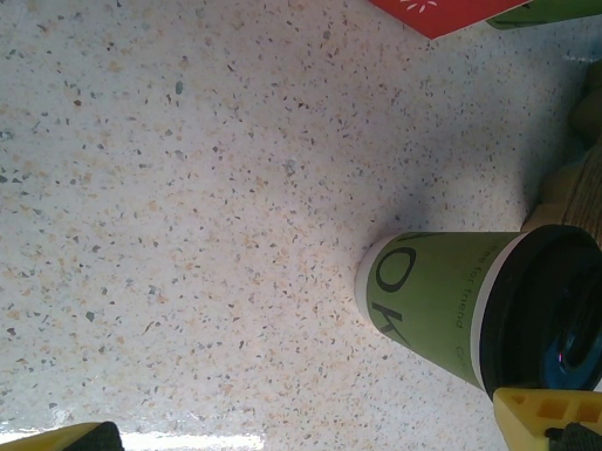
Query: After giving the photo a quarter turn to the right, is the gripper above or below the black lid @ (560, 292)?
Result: above
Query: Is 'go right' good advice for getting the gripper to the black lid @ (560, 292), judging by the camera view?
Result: yes
